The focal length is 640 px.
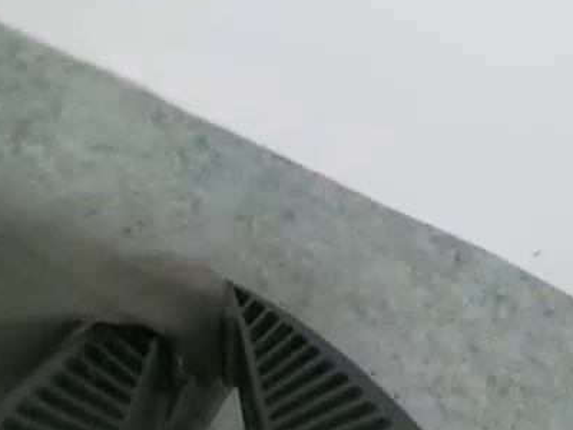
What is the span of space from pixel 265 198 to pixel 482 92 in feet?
0.38

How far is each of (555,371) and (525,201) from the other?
104 mm

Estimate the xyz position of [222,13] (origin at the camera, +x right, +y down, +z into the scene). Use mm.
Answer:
(-28, -90, 282)

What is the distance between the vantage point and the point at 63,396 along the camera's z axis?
9.3 cm

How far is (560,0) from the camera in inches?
9.98

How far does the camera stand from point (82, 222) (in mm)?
268

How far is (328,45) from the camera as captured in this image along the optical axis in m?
0.29

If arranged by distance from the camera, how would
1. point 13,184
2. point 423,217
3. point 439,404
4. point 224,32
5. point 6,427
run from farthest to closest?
point 423,217 > point 439,404 > point 224,32 > point 13,184 > point 6,427

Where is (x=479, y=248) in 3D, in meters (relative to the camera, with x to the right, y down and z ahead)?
(0.116, 0.020, 0.401)

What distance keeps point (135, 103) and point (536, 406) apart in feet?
0.89

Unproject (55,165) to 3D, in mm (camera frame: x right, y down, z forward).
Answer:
(-99, -21, 272)

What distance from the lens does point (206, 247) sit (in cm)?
29.8

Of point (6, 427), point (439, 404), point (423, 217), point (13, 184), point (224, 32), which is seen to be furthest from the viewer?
point (423, 217)

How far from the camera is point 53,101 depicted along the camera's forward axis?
0.931 feet

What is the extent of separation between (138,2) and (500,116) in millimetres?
179

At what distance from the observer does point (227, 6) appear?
279mm

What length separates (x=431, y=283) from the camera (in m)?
0.37

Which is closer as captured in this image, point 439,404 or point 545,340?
point 439,404

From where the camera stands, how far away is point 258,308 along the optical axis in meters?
0.12

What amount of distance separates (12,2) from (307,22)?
13.5 cm

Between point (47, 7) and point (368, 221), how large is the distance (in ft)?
0.65

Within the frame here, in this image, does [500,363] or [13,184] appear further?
[500,363]

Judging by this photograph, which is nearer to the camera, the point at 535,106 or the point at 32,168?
the point at 32,168
